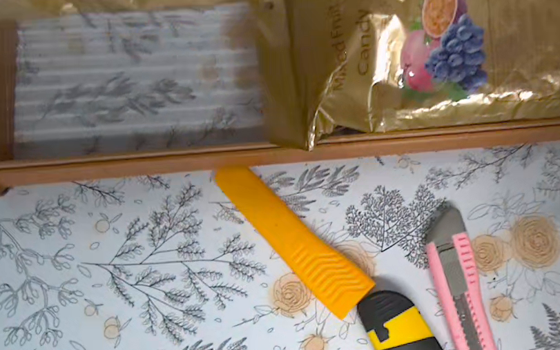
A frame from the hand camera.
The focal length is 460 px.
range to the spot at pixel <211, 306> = 33.0 cm
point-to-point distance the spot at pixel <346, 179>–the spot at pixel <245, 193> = 7.5 cm
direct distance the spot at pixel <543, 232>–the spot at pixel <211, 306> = 25.1 cm
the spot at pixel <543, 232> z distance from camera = 32.4 cm
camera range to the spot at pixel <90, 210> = 36.1 cm
